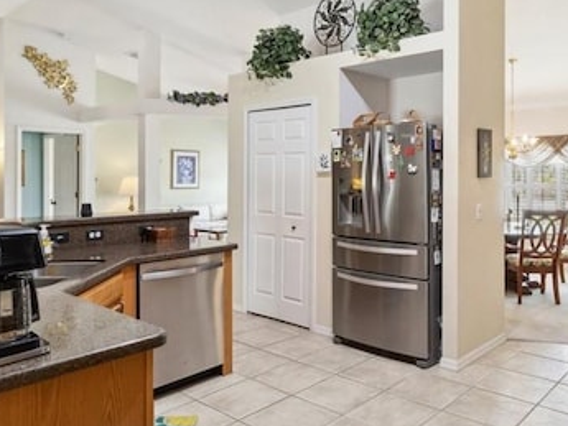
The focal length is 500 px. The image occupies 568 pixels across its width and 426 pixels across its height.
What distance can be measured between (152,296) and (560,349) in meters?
2.94

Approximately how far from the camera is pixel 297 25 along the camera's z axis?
17.2 ft

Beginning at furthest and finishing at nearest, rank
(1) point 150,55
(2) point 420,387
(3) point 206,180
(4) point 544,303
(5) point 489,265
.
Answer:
(3) point 206,180
(1) point 150,55
(4) point 544,303
(5) point 489,265
(2) point 420,387

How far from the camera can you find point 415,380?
3.22 meters

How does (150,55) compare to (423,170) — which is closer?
(423,170)

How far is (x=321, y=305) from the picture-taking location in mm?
4269

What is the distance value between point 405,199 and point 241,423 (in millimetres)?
1731

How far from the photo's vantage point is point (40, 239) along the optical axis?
4.44ft

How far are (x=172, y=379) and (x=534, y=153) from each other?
6.45 meters

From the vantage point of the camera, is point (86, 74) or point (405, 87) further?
point (86, 74)

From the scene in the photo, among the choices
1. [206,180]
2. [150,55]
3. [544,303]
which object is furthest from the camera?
[206,180]

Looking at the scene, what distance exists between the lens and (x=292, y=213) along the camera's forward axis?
4496mm

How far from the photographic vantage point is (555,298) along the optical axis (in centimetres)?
505

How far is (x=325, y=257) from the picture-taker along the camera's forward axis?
13.9ft

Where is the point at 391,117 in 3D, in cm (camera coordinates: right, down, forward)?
(97, -86, 439)

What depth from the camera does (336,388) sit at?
10.4 ft

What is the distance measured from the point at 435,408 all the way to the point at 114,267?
1.89 metres

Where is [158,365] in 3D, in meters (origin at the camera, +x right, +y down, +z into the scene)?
(-0.70, 0.88, 3.14)

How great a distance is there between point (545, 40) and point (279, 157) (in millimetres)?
3125

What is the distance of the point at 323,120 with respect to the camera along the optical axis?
164 inches

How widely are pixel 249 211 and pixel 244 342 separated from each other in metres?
1.30

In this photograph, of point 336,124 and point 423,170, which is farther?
point 336,124

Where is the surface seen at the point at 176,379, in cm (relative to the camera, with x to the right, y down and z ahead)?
(-62, 100, 325)
